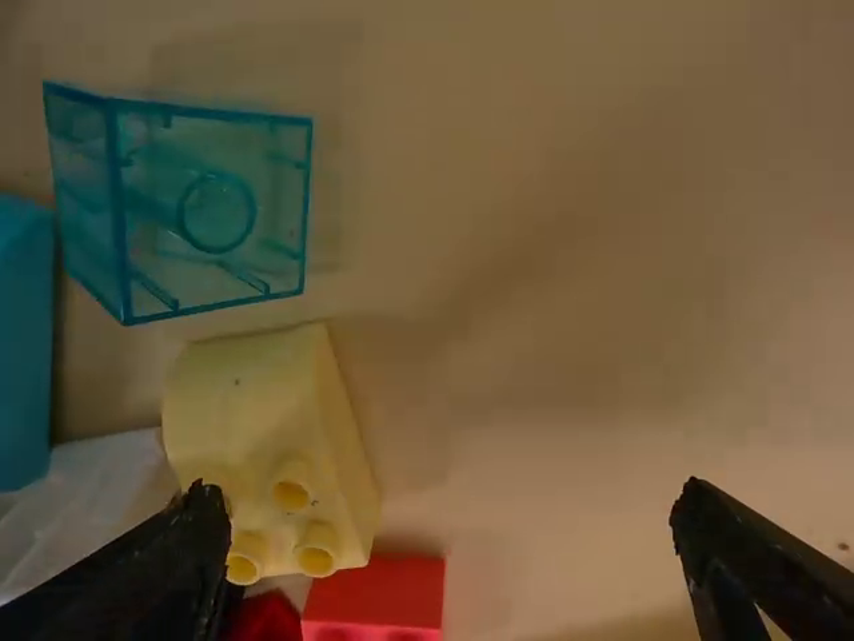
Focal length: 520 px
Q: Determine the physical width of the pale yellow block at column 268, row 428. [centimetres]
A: 4.0 centimetres.
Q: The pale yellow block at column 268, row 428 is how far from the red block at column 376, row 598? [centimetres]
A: 5.2 centimetres.
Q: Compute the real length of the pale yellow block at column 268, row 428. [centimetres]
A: 5.6 centimetres.
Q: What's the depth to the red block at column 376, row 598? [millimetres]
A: 124 millimetres.
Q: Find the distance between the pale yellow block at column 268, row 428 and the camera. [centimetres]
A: 10.5 centimetres.
